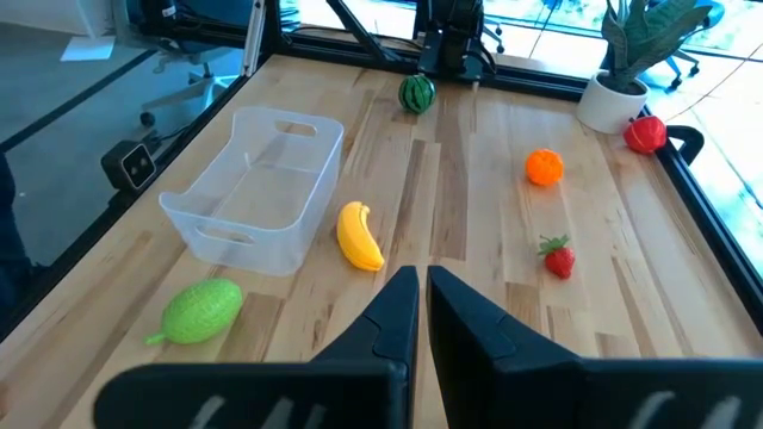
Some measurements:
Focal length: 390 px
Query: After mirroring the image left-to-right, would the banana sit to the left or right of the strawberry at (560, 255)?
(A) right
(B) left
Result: (A)
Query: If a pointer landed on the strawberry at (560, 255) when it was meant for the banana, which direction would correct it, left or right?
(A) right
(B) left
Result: (B)
